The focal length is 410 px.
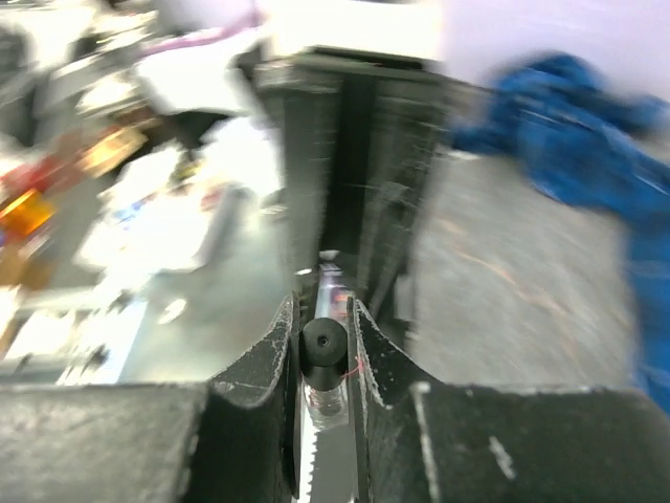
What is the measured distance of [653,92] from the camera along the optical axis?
0.627m

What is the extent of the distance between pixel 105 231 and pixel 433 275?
0.642 m

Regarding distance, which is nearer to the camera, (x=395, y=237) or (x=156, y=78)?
(x=395, y=237)

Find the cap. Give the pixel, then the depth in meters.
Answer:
[322, 348], 0.113 meters

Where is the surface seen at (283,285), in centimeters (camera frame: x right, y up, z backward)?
(-7.9, -5.3, -65.3)

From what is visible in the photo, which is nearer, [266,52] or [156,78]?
[266,52]

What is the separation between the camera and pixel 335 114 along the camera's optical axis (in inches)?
5.52

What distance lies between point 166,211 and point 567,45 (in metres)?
0.732

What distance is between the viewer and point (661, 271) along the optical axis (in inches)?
17.37

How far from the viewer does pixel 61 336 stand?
2.372 ft

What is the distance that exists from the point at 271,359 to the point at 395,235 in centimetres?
7.5

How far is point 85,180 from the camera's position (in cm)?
104.5

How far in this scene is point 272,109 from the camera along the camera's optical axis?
5.32 inches

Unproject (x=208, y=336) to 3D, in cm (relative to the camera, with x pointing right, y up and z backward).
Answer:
(-19.6, -13.3, -64.3)

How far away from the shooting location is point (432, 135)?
132 mm

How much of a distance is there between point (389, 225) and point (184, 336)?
0.590m

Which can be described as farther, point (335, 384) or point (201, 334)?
point (201, 334)

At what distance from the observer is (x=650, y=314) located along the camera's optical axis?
429mm
